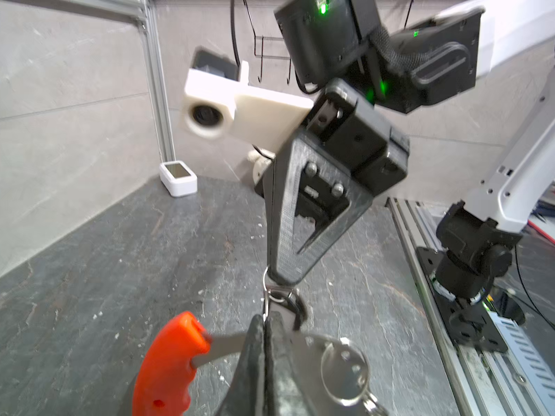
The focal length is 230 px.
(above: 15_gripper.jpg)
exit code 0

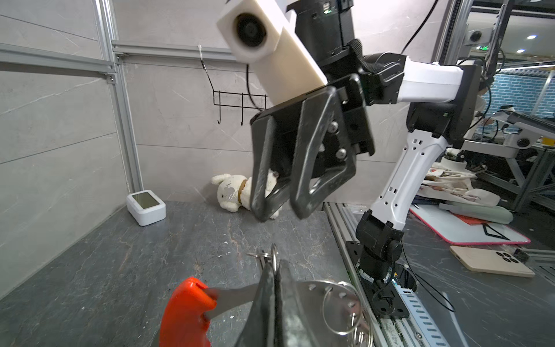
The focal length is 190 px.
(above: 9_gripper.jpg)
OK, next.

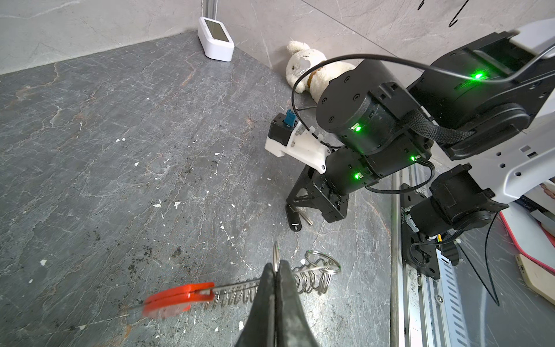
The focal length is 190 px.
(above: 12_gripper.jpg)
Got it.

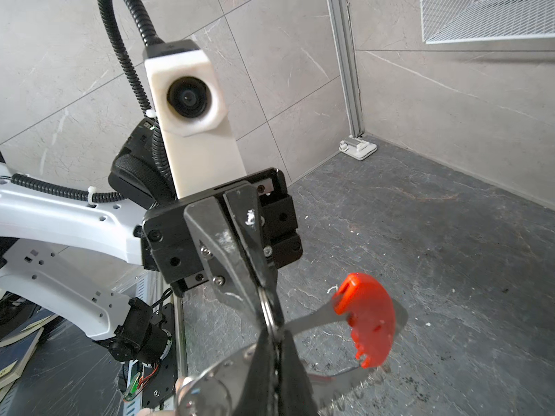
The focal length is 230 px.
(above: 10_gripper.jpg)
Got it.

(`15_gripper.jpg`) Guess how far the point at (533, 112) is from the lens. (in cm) 31.0
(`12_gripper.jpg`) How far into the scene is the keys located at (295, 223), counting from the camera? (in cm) 32.4
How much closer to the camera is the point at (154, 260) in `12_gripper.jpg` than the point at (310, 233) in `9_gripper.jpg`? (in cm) 37.1
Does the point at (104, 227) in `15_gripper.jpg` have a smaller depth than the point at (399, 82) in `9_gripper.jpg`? no
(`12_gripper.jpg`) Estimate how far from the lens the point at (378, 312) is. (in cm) 28.6
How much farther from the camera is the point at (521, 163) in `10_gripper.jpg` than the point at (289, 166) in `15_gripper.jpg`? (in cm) 29.3
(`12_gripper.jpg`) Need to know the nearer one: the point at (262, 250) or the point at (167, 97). point at (262, 250)
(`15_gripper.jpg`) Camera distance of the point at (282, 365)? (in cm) 6.9
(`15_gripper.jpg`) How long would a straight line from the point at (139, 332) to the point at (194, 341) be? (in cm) 28.2
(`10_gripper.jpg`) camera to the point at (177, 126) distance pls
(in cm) 12.9
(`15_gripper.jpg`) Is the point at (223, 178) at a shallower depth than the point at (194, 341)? no
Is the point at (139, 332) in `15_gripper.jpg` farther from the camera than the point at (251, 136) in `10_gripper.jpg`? no
